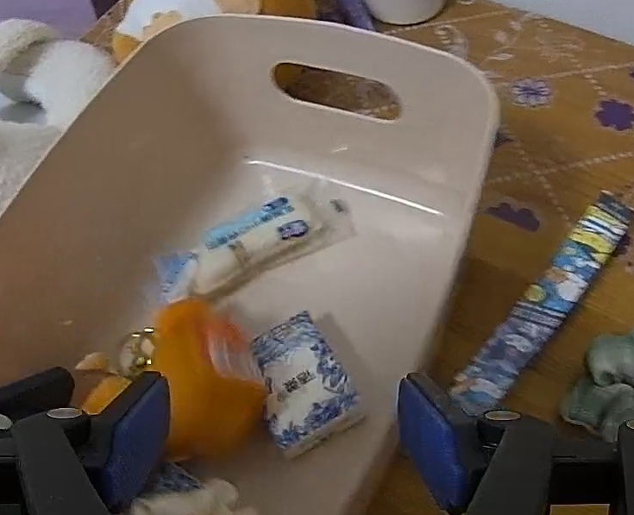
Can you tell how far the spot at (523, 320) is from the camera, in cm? around 29.4 centimetres
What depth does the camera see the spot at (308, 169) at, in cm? around 37.6 centimetres
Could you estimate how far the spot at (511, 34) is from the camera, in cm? around 42.4 centimetres
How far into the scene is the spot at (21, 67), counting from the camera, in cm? around 37.0 centimetres
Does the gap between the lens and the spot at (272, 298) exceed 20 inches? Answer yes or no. no
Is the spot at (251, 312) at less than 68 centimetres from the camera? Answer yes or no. yes
